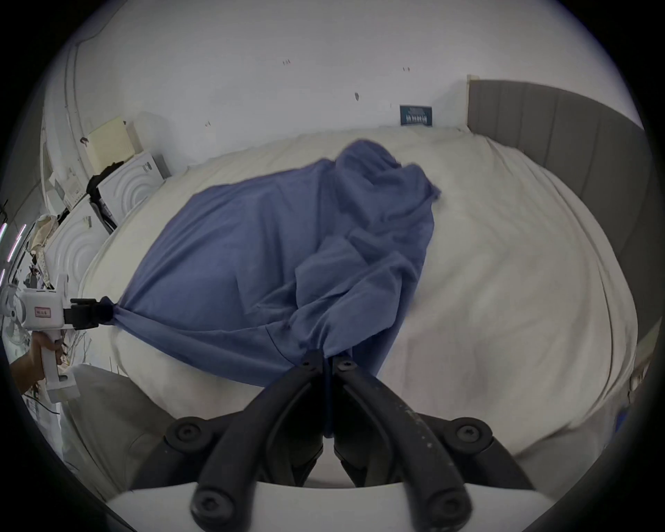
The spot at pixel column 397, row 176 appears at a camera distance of 281 millimeters.
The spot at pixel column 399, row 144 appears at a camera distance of 486 millimeters.
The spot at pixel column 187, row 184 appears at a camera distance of 667 millimeters.
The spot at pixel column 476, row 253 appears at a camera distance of 199 millimeters.
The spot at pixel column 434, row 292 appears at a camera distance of 180 millimeters.
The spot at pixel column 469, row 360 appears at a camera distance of 131 millimeters.
